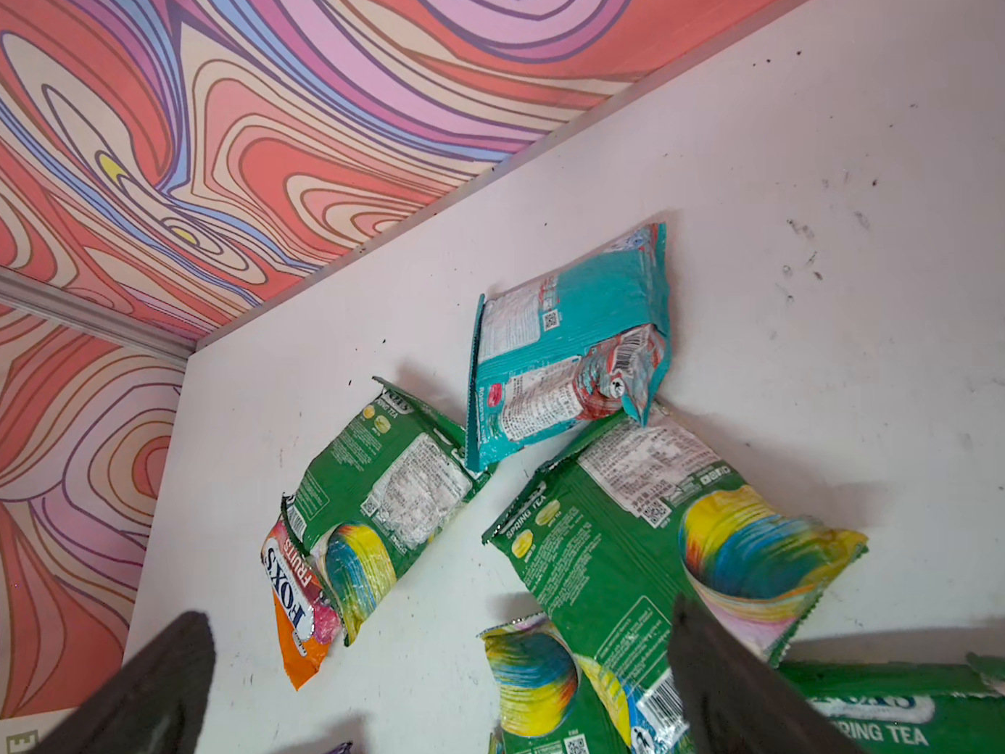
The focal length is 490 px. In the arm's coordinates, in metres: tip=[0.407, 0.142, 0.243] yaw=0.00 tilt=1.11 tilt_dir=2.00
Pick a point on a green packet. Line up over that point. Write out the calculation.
Green packet: at (386, 485)
Spot straight below the gripper: (710, 633)
Gap right in the picture ≈ -0.194 m
Gap up in the picture ≈ 0.094 m
Picture right, in the arm's axes = (cos(yaw), sin(yaw)) = (cos(0.00), sin(0.00)) = (1.000, 0.000)
Picture up, in the arm's axes = (-sin(yaw), cos(yaw)) = (0.000, 1.000)
Move = gap right × picture right + gap up × picture up = -0.194 × (1.000, 0.000) + 0.094 × (0.000, 1.000) = (-0.194, 0.094) m
New position = tip + move = (0.407, 0.142) + (-0.194, 0.094) = (0.213, 0.236) m
Length of the move = √((-0.194)² + 0.094²) = 0.216 m
Lined up already (within 0.02 m)? 0.216 ≥ 0.02, so no
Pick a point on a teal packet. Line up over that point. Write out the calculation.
Teal packet: at (570, 340)
Spot straight below the gripper: (710, 633)
Gap right in the picture ≈ -0.037 m
Gap up in the picture ≈ 0.160 m
Picture right, in the arm's axes = (cos(yaw), sin(yaw)) = (cos(0.00), sin(0.00)) = (1.000, 0.000)
Picture up, in the arm's axes = (-sin(yaw), cos(yaw)) = (0.000, 1.000)
Move = gap right × picture right + gap up × picture up = -0.037 × (1.000, 0.000) + 0.160 × (0.000, 1.000) = (-0.037, 0.160) m
New position = tip + move = (0.407, 0.142) + (-0.037, 0.160) = (0.370, 0.302) m
Length of the move = √((-0.037)² + 0.160²) = 0.164 m
Lined up already (within 0.02 m)? 0.164 ≥ 0.02, so no
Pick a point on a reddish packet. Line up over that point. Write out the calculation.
Reddish packet: at (309, 621)
Spot straight below the gripper: (710, 633)
Gap right in the picture ≈ -0.294 m
Gap up in the picture ≈ 0.009 m
Picture right, in the arm's axes = (cos(yaw), sin(yaw)) = (cos(0.00), sin(0.00)) = (1.000, 0.000)
Picture up, in the arm's axes = (-sin(yaw), cos(yaw)) = (0.000, 1.000)
Move = gap right × picture right + gap up × picture up = -0.294 × (1.000, 0.000) + 0.009 × (0.000, 1.000) = (-0.294, 0.009) m
New position = tip + move = (0.407, 0.142) + (-0.294, 0.009) = (0.113, 0.151) m
Length of the move = √((-0.294)² + 0.009²) = 0.294 m
Lined up already (within 0.02 m)? 0.294 ≥ 0.02, so no
